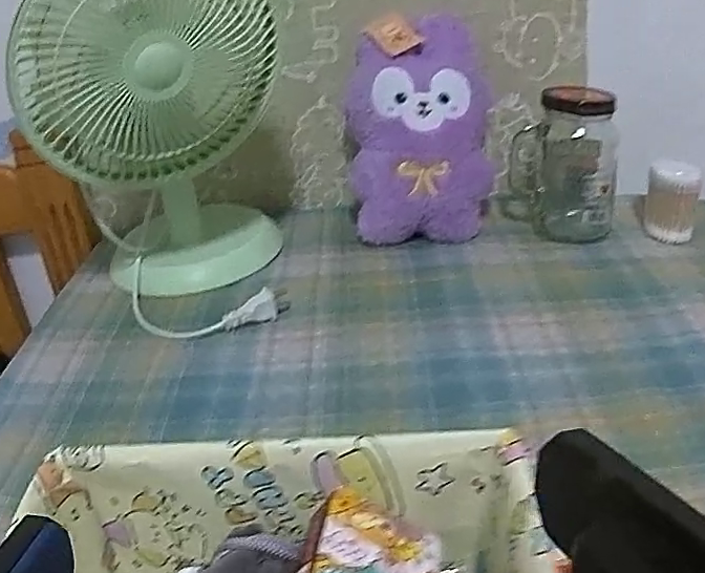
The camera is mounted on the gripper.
1. Taking depth into account, what's the distance between pixel (586, 483) and pixel (583, 334)?
39.9 cm
2. Find the real distance, not the image one, between pixel (223, 503) and pixel (209, 428).
15.8 cm
3. I'd like the distance from the camera to pixel (583, 334).
45.9 cm
4. Could you work out the distance between pixel (300, 292) and pixel (15, 501)?
28.7 cm
5. Out of pixel (300, 292) and pixel (586, 483), which one is the farther away?
Pixel (300, 292)
6. How far off is pixel (15, 501) from whoever took this picture?
34.4 cm
7. So how far away from us is pixel (369, 133) in this picture?
58.9 cm
8. Tell me the distance from the viewpoint to pixel (223, 503).
24.5 cm
